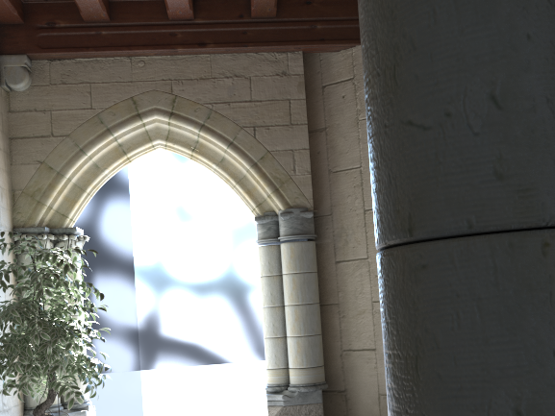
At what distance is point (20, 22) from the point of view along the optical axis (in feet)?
20.5

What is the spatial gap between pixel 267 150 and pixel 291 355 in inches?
60.1

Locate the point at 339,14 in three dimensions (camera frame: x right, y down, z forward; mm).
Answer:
(459, -1417, 6371)

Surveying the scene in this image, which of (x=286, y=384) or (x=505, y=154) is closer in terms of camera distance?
(x=505, y=154)

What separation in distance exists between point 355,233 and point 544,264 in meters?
5.73

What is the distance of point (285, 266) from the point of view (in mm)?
6294

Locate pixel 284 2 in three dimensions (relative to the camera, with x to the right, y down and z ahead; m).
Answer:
(0.06, -1.50, 6.37)

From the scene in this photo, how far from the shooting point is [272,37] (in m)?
6.34

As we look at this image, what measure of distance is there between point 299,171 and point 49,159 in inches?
70.1

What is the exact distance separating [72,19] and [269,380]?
2952 mm

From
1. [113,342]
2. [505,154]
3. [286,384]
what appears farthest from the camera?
[113,342]

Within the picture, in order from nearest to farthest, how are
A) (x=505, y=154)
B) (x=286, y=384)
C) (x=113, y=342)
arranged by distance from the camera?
(x=505, y=154) < (x=286, y=384) < (x=113, y=342)

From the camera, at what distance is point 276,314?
635cm

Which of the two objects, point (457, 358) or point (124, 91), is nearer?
point (457, 358)

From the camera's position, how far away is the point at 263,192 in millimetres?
6424

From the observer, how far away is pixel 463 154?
630 millimetres

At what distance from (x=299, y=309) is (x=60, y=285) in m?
1.76

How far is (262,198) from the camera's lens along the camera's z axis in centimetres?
648

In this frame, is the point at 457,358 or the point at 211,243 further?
the point at 211,243

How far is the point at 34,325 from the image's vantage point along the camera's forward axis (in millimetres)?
5148

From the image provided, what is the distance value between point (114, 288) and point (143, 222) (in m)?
0.67

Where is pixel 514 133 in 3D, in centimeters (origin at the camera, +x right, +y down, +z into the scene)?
(17, -6, 61)

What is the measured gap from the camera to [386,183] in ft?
2.28
